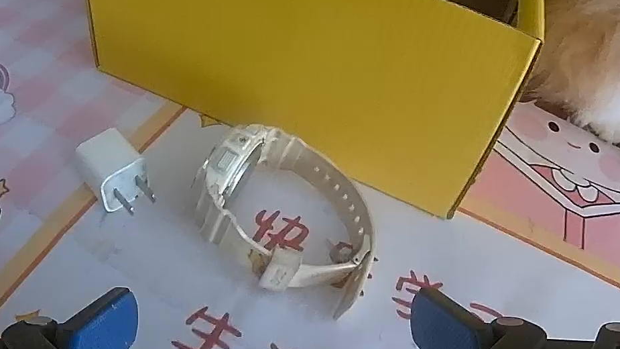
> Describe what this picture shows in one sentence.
A cream wristwatch and a white plug adapter lie on a colourful surface printed with cartoons and red Chinese characters, in front of a yellow box, with something fluffy at the top right and two blue-padded gripper fingers at the bottom edge.
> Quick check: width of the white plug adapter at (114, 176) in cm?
3.0
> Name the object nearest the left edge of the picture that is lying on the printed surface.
It is a white plug adapter with two metal prongs.
